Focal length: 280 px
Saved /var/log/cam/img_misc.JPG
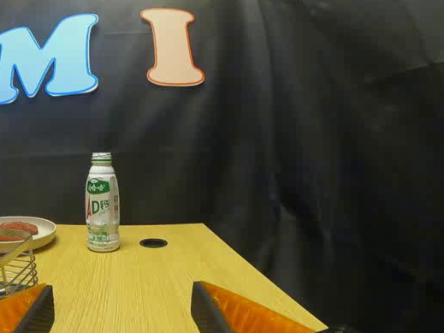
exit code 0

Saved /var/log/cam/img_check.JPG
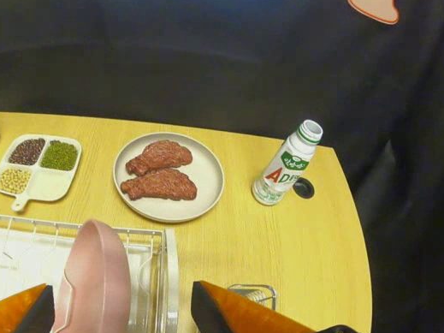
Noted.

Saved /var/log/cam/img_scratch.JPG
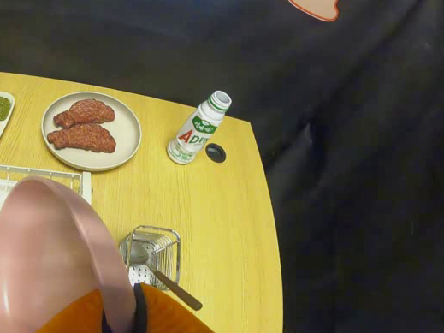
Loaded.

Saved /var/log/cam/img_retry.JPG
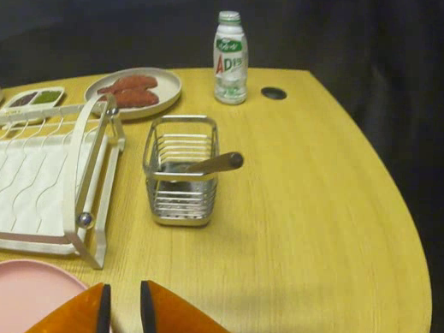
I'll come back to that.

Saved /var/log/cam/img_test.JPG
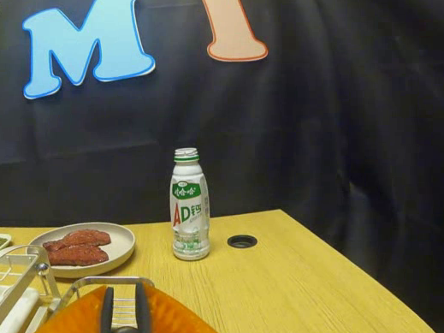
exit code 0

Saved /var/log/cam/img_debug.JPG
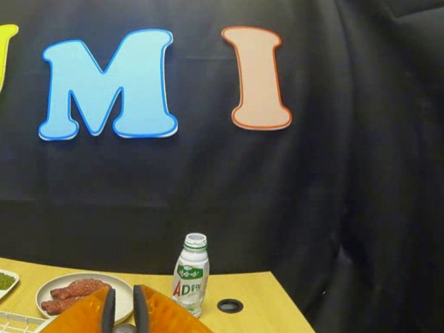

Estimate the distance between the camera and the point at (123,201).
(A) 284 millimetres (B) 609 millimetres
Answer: B
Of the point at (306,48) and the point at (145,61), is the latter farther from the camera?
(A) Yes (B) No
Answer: B
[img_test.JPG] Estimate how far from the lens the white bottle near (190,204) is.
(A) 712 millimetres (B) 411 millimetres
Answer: B
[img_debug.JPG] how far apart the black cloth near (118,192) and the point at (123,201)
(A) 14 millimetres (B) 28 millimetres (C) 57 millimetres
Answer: B
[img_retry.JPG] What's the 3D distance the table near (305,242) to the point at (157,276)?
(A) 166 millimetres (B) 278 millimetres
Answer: A
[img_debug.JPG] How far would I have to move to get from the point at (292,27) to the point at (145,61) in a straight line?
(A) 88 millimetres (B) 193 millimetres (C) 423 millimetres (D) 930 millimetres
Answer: C
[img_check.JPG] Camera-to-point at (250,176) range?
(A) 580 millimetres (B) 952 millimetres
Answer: A
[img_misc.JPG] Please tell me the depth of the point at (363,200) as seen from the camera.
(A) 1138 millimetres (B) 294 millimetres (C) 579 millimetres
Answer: C
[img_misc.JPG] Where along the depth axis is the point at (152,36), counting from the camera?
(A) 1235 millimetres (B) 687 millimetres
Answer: B
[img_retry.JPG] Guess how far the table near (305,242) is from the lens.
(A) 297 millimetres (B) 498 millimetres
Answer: A
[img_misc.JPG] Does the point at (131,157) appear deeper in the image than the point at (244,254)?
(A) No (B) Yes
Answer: A
